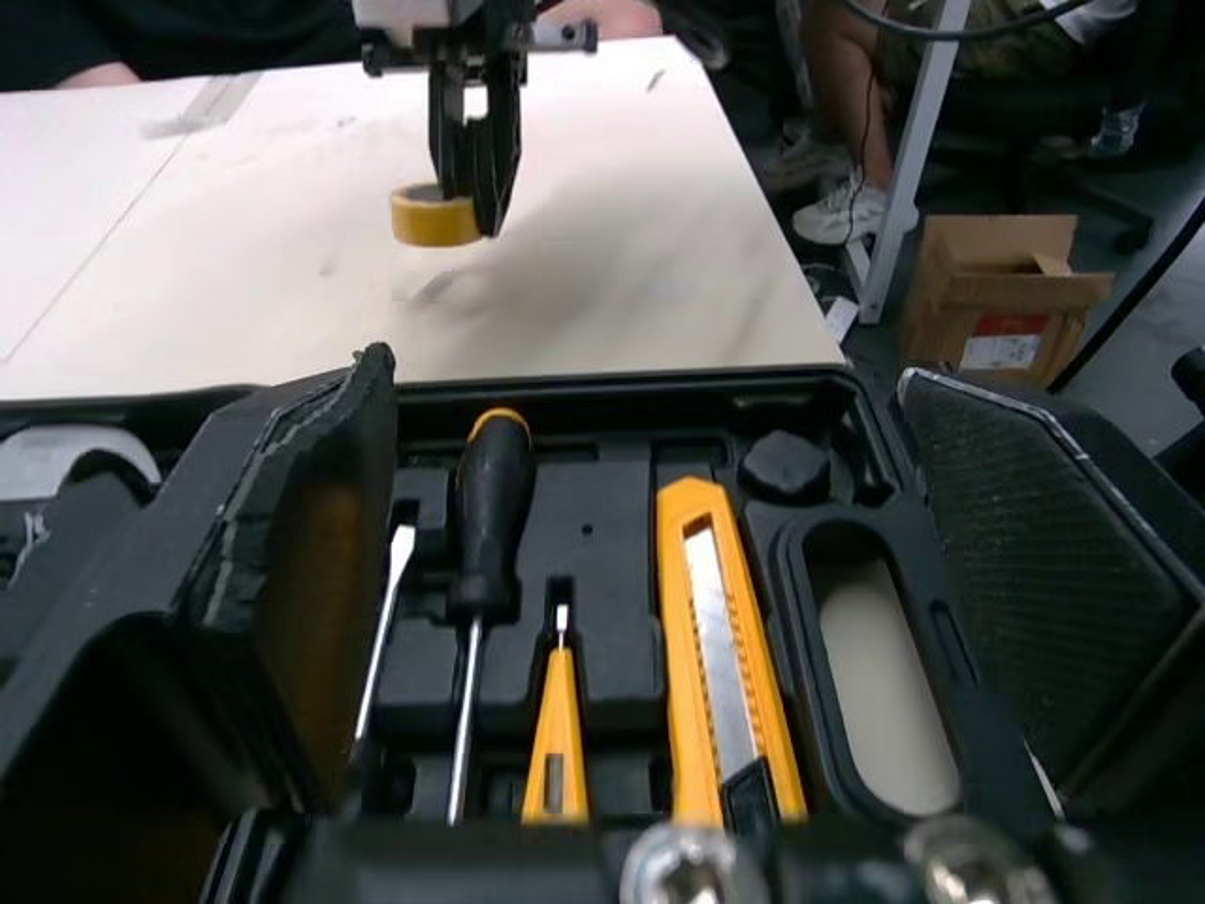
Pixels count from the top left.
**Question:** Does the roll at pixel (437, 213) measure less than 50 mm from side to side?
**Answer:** yes

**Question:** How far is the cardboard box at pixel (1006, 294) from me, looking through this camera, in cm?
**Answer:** 118.4 cm

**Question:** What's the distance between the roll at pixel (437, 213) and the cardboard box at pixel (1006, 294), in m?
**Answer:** 1.139 m

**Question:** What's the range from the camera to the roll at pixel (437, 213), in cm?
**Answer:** 31.3 cm

